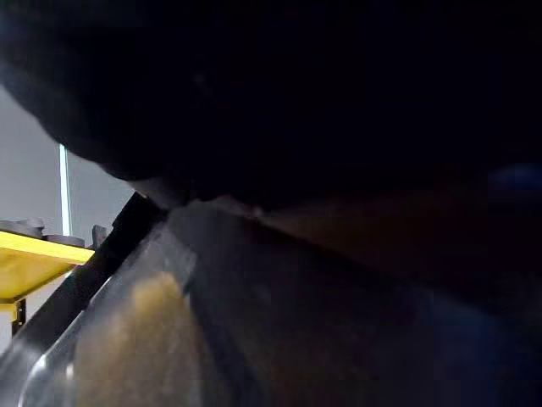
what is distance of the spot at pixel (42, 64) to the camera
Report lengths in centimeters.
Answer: approximately 6.8 centimeters
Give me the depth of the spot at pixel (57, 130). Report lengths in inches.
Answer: approximately 3.7 inches
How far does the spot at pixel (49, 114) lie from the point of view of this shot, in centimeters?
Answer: approximately 8.6 centimeters
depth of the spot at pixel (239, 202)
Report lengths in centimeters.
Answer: approximately 15.0 centimeters
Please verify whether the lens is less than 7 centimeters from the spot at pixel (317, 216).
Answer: no
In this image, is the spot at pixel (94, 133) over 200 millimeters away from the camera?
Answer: no
